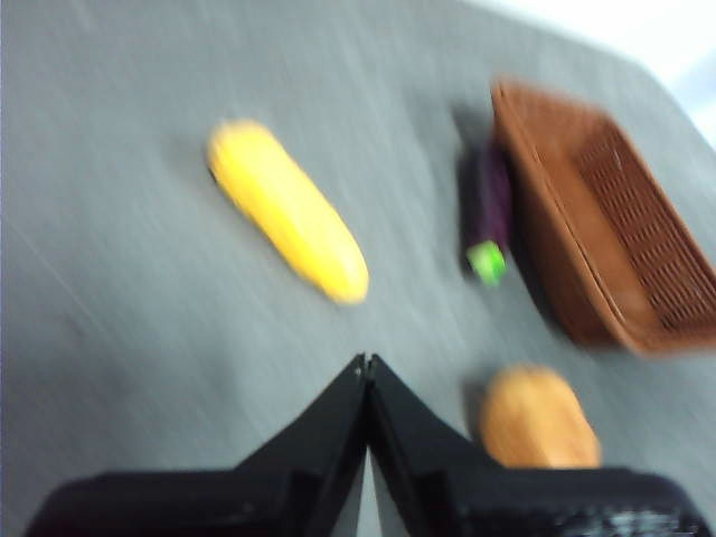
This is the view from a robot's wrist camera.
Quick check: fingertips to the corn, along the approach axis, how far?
Around 18.9cm.
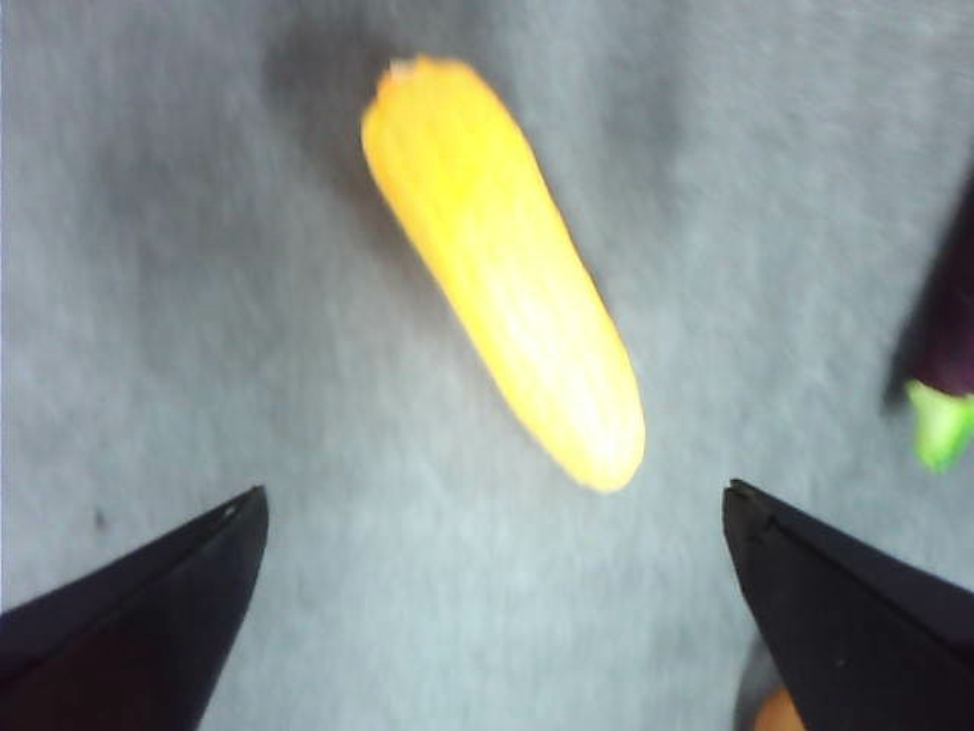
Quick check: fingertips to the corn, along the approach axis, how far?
Around 6.8cm.
